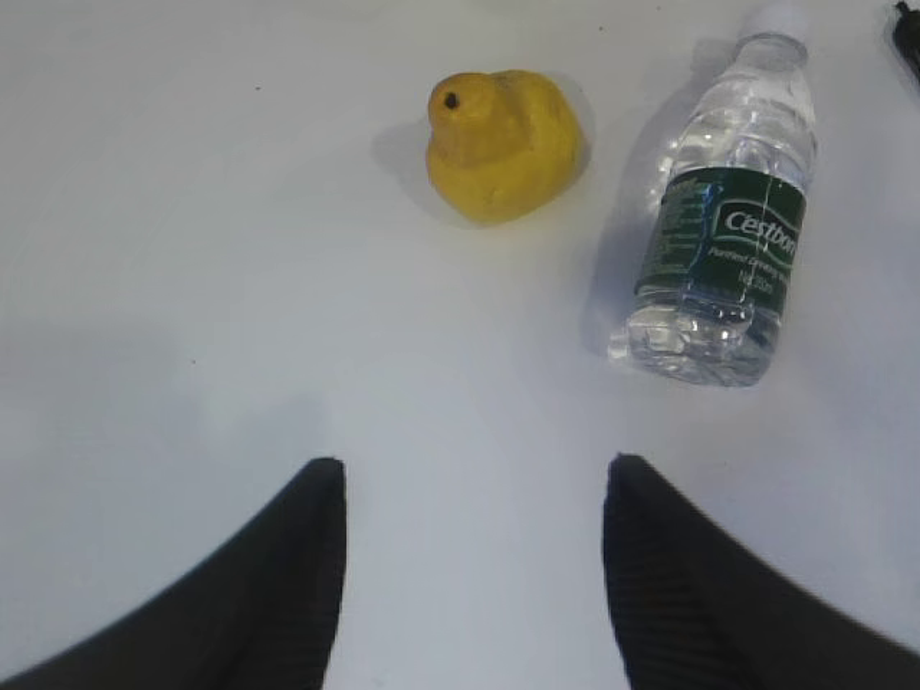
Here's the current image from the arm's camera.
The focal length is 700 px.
<question>True or false: from the camera, it is false that the yellow pear is right of the bottle at (705,322)?</question>
<answer>true</answer>
<question>If the camera image were flipped horizontally, on which side of the yellow pear would the bottle at (705,322) appear, left or right?</question>
<answer>left</answer>
<question>Scanning this photo from bottom to top, which do you reach first, the bottle at (705,322) or the yellow pear?</question>
<answer>the bottle</answer>
